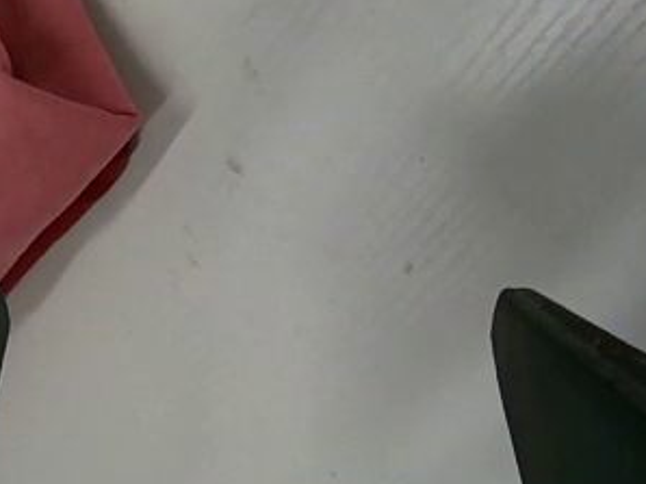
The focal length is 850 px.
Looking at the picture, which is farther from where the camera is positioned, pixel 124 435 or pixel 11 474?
pixel 11 474

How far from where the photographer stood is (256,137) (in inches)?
10.02

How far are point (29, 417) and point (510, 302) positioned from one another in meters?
0.251

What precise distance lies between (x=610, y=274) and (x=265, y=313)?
0.346ft

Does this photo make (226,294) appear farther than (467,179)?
Yes

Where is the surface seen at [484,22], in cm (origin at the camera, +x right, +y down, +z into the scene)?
(4.1, -5.6, 21.4)

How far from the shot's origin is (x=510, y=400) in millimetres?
143

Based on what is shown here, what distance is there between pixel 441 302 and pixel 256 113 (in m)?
0.077

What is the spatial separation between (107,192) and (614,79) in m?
0.168

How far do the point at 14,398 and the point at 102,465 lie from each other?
49 mm

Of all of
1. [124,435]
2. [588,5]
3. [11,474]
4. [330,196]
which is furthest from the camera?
[11,474]

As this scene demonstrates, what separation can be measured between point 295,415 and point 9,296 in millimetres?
130

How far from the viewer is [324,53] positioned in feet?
0.779

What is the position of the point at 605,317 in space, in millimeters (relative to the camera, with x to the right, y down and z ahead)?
(71, 19, 218)

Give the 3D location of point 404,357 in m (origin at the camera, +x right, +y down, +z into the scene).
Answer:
(0.023, 0.033, 0.248)

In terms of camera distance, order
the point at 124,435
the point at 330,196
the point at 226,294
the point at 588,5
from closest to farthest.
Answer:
the point at 588,5 → the point at 330,196 → the point at 226,294 → the point at 124,435

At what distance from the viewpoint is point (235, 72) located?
9.96 inches

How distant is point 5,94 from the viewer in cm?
22.7

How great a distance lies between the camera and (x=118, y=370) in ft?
1.006

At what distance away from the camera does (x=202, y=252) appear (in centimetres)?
27.5

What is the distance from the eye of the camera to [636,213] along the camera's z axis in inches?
8.21

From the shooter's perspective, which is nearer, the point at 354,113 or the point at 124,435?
the point at 354,113

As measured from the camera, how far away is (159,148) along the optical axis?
0.898ft
